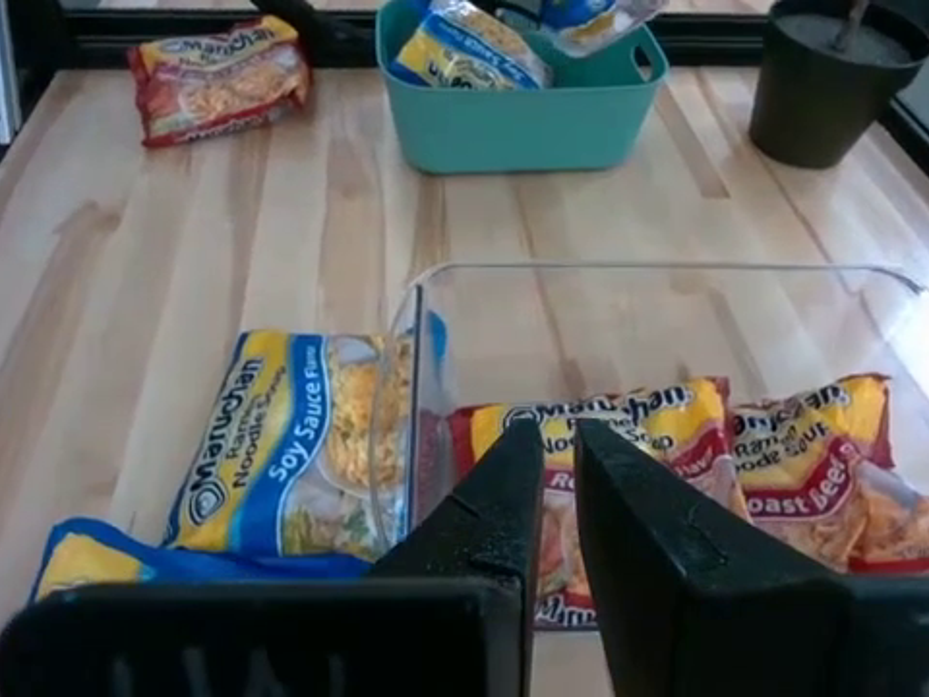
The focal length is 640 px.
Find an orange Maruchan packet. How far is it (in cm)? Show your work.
Pixel: (219, 80)
Edges: (136, 99), (304, 62)
Apparent span = sqrt((304 - 136)^2 + (99 - 62)^2) = 172 px
Physical span: about 12.7 cm
Depth = focal length * physical span / apparent span = 640 * 12.7 / 172 = 47.3 cm
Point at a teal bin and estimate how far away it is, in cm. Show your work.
Pixel: (469, 132)
Edges: (386, 83), (647, 112)
Apparent span = sqrt((647 - 386)^2 + (112 - 83)^2) = 263 px
Physical span: about 18.1 cm
Depth = focal length * physical span / apparent span = 640 * 18.1 / 263 = 44.0 cm
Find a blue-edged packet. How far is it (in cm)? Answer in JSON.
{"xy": [91, 554], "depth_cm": 24.2}
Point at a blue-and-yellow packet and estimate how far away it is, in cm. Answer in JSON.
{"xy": [465, 51], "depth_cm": 45.2}
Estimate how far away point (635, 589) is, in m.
0.08
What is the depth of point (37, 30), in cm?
50.2
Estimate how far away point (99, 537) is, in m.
0.25
